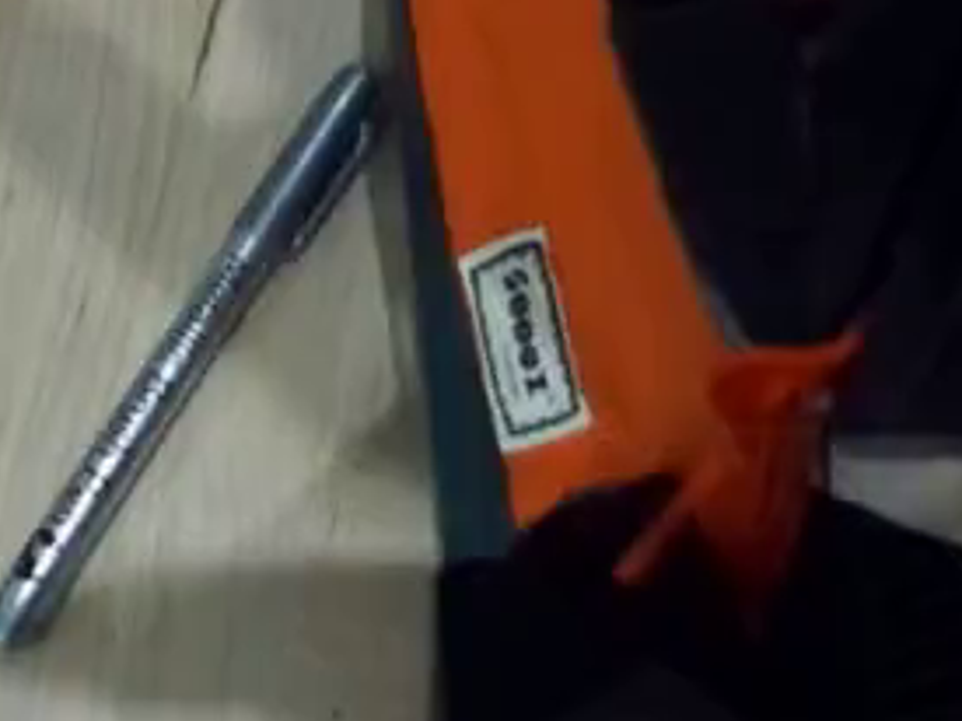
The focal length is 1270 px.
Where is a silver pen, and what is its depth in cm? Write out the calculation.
Location: (173, 372)
Edge pixels: (5, 645), (373, 78)
Apparent size = √((373 − 5)² + (645 − 78)²) = 676 px
Physical size ≈ 14.0 cm
Depth = focal length × physical size ÷ apparent size = 1270 × 14.0 ÷ 676 = 26.3 cm
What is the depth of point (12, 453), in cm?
26.6
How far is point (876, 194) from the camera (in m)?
0.154
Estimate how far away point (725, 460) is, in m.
0.153
